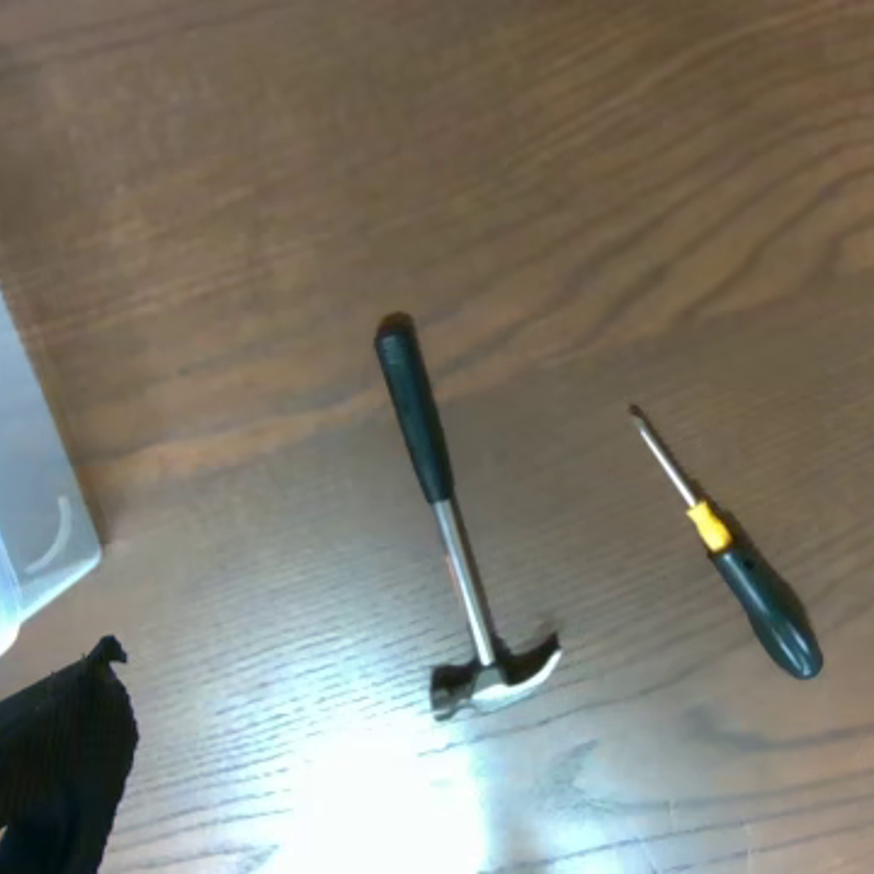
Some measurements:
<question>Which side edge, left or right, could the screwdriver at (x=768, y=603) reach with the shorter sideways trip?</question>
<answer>right</answer>
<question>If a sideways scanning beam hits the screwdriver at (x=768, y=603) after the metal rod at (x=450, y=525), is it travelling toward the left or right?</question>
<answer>right</answer>
